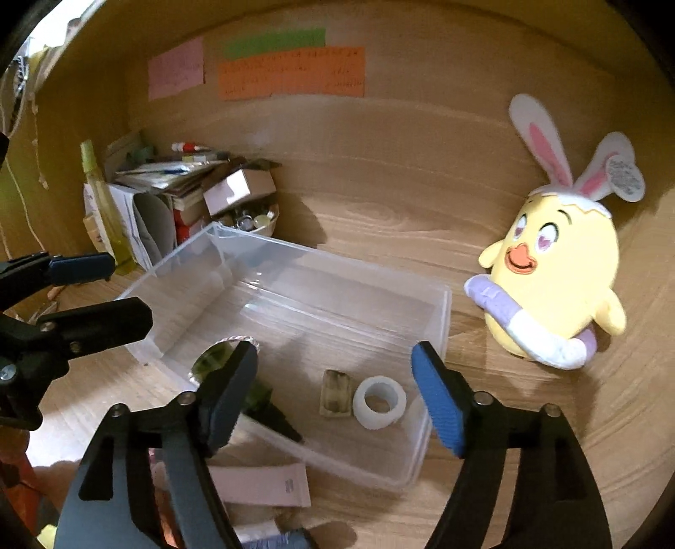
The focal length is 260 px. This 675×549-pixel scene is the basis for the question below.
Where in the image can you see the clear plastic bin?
(434, 320)

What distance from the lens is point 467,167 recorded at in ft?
0.841

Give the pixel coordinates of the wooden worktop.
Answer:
(379, 220)

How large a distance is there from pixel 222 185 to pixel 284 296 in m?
0.162

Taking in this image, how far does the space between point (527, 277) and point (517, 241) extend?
43mm

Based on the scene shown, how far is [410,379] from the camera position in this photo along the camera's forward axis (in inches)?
8.66

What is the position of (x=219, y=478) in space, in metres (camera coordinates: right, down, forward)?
(-0.078, 0.136, 0.128)

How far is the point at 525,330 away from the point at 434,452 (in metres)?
0.122

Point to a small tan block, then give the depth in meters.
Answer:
(336, 392), 0.194 meters

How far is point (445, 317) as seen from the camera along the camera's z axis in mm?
181

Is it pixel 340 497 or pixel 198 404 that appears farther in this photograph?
pixel 340 497

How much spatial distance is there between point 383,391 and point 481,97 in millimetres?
313

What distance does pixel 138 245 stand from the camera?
281 millimetres

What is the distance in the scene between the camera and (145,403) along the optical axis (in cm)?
17.9

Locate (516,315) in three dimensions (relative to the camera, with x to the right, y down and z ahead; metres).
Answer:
(0.149, 0.028, 0.172)

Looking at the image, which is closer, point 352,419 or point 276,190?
point 352,419

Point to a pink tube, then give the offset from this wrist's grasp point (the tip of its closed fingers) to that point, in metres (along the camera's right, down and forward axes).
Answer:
[265, 483], offset (-0.046, 0.098, 0.001)

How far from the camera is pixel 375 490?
0.143 meters

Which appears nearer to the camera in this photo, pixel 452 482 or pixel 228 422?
pixel 228 422

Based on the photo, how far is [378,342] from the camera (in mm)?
251

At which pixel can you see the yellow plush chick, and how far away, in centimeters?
(553,278), 15.9 centimeters

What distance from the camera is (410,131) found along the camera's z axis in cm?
25.5

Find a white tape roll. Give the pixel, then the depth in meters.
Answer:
[379, 403], 0.193 meters
